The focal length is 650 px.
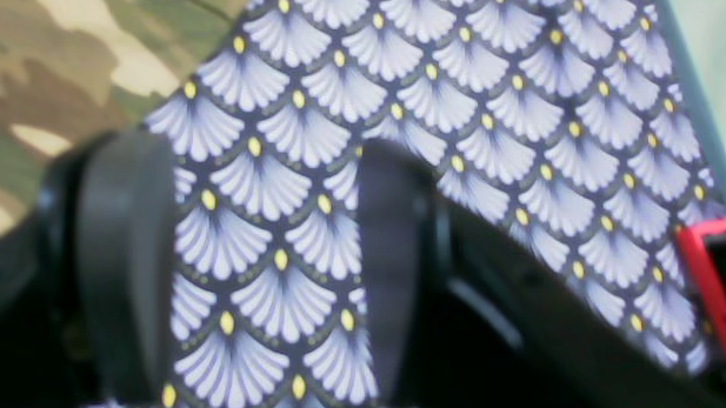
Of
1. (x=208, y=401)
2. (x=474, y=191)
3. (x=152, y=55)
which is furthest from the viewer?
(x=474, y=191)

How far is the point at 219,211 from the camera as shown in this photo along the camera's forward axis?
19.7 cm

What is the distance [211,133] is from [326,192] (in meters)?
0.043

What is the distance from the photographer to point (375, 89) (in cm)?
24.3

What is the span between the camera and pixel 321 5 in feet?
0.813

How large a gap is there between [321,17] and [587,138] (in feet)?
0.387

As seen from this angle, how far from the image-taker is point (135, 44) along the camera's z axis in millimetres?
203

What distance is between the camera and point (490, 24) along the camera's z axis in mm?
279

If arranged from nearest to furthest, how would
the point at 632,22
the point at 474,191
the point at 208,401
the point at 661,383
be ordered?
1. the point at 661,383
2. the point at 208,401
3. the point at 474,191
4. the point at 632,22

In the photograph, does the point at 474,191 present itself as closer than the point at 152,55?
No

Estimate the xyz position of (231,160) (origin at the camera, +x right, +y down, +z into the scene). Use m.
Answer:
(-0.043, -0.014, 0.206)

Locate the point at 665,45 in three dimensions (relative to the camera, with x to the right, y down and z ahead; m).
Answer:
(0.134, -0.071, 0.319)

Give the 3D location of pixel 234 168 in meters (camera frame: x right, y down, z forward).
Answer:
(-0.042, -0.011, 0.206)

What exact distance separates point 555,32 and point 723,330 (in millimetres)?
136

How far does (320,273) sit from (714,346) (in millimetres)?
165

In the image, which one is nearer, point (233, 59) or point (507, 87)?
point (233, 59)

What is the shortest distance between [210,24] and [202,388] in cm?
12.1

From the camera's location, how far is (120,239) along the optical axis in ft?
0.259

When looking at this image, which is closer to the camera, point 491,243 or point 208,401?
point 491,243

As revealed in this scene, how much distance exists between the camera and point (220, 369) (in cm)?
18.0

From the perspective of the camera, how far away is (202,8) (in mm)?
216

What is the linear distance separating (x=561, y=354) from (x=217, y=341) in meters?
0.129

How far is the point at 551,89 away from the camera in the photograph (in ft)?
0.913
